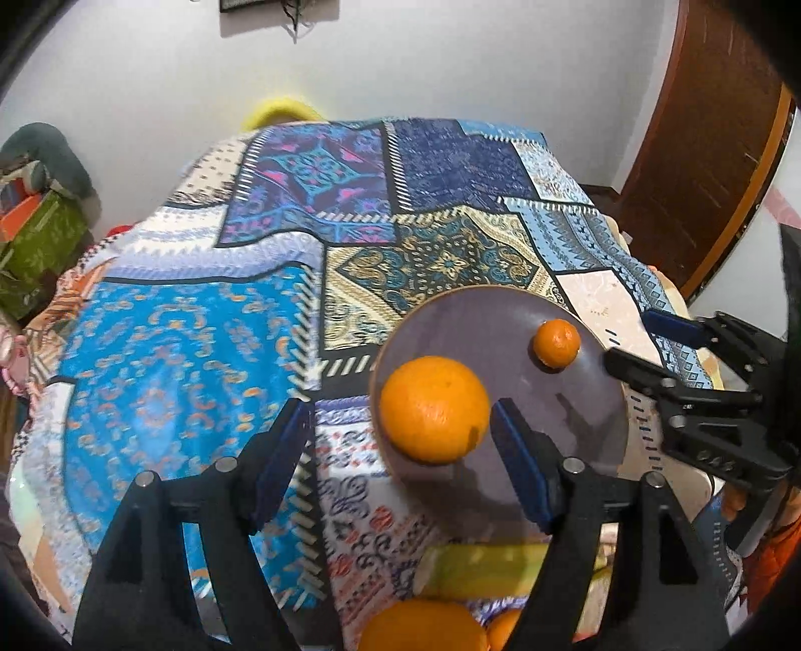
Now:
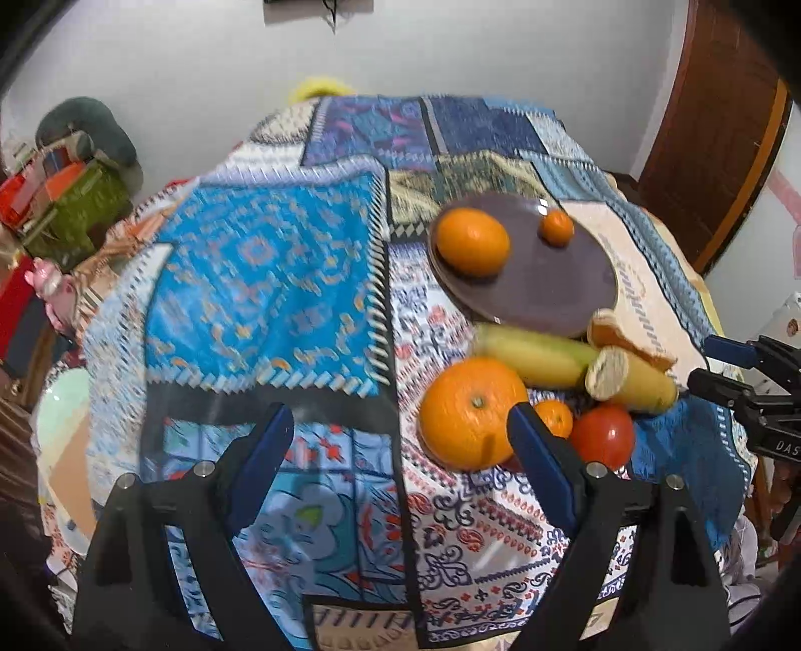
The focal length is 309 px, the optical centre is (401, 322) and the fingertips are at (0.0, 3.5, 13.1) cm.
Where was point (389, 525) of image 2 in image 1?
out of view
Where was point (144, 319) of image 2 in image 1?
[63, 486]
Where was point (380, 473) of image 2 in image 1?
out of view
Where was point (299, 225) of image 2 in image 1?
[200, 363]
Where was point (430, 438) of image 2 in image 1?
out of view
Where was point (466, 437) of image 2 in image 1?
out of view
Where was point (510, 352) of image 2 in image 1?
[471, 590]
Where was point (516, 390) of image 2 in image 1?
out of view
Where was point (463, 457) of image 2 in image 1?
out of view
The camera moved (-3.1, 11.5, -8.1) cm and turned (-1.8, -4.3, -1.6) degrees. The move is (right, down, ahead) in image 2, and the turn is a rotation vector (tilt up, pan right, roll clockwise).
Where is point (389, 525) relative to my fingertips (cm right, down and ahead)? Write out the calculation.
Match in image 1: out of view, so can't triangulate
Estimated depth ≈ 14.4 cm
Right of the camera ≈ -0.7 cm
Down from the camera ≈ 11.2 cm
From the fingertips = (right, down, depth) - fingertips = (-0.7, 11.2, 14.4) - (0.0, 3.5, 13.1) = (-0.7, 7.7, 1.3) cm
Would closing now pinch that exact spot? no
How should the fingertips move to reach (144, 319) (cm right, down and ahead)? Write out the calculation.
Match in image 1: (63, 486)
Lens distortion: too large to triangulate
Estimated depth ≈ 19.3 cm
Right of the camera ≈ -21.7 cm
Down from the camera ≈ -0.3 cm
From the fingertips = (right, down, depth) - fingertips = (-21.7, -0.3, 19.3) - (0.0, 3.5, 13.1) = (-21.7, -3.8, 6.2) cm
Would closing now pinch that exact spot? no
